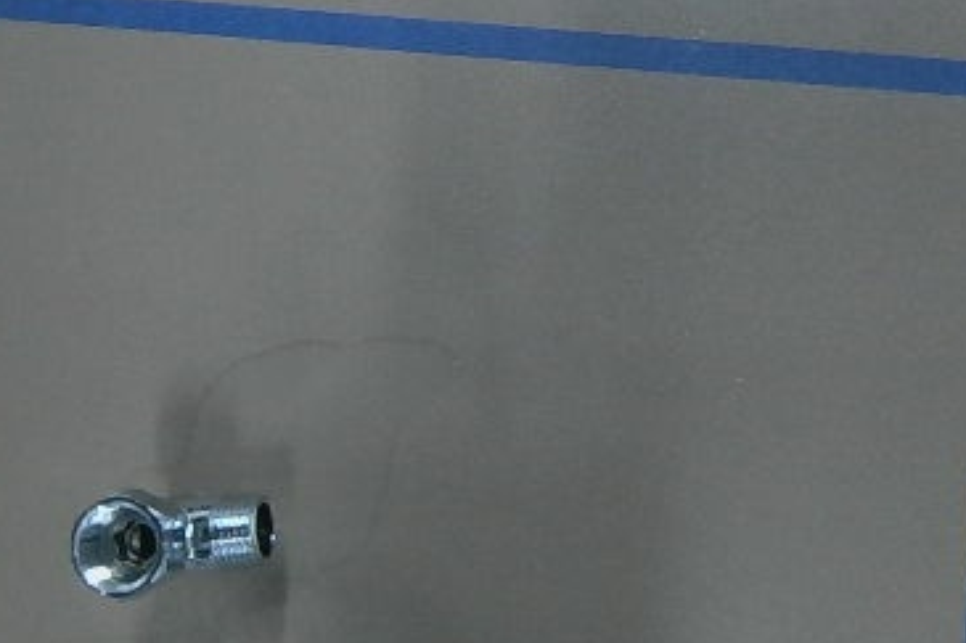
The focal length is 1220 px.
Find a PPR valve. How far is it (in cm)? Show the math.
Location: (131, 538)
Opposite edges: (71, 558), (272, 508)
Apparent span = √((272 - 71)² + (558 - 508)²) = 207 px
Real span ≈ 5.1 cm
Distance from the camera = focal length · real span / apparent span = 1220 · 5.1 / 207 = 30.1 cm
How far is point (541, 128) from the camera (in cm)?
36.0
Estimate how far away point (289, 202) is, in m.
0.364
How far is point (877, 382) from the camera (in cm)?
34.7
